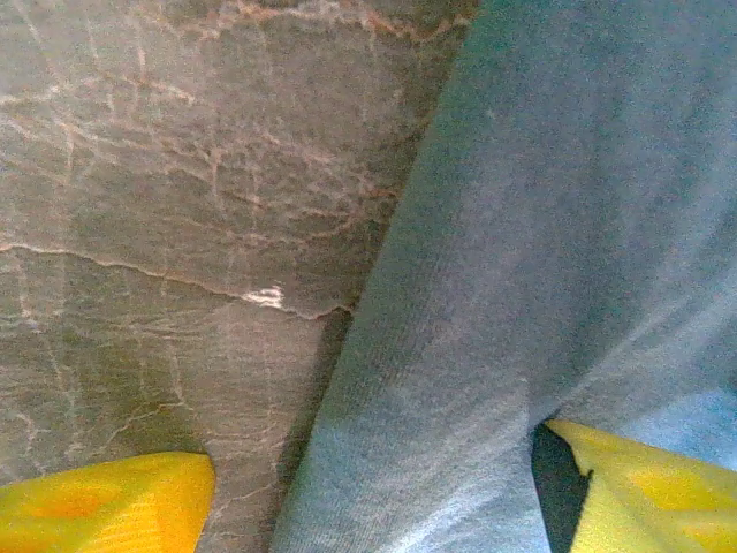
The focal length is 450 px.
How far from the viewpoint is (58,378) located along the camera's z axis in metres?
0.08

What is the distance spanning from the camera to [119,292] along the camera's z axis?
69 mm

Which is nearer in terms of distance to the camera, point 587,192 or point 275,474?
point 587,192

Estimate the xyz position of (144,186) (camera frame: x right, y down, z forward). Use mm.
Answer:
(-29, -12, 60)

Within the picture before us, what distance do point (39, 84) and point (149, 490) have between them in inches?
2.31

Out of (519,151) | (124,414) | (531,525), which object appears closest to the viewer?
(519,151)

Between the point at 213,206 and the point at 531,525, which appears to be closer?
the point at 213,206

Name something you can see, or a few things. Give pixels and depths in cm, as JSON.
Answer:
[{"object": "bare grey worktop", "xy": [173, 173], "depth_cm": 6.0}]

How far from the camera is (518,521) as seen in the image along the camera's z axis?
0.11m

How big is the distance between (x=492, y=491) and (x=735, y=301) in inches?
2.41

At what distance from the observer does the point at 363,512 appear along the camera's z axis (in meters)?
0.09

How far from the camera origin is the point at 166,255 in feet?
0.22

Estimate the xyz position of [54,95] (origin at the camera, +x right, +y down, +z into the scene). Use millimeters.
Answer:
(-37, -22, 54)

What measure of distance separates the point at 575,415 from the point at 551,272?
3.7 centimetres

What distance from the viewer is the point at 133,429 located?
0.277 ft

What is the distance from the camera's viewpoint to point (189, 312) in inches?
2.83

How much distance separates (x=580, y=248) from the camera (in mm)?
72

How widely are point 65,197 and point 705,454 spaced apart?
0.14 meters
